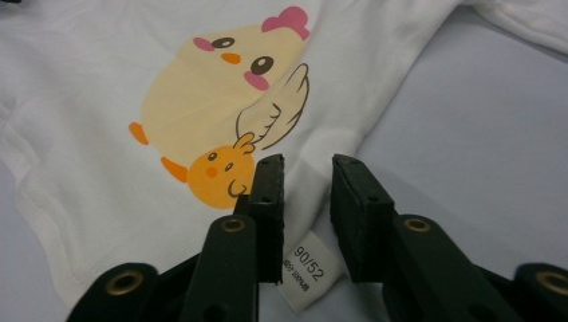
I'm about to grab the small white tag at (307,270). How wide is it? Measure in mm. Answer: 21mm.
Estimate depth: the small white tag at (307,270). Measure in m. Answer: 0.098m.
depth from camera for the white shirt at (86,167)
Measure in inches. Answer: 5.1in.
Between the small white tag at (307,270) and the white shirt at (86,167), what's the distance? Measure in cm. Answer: 10.7cm.
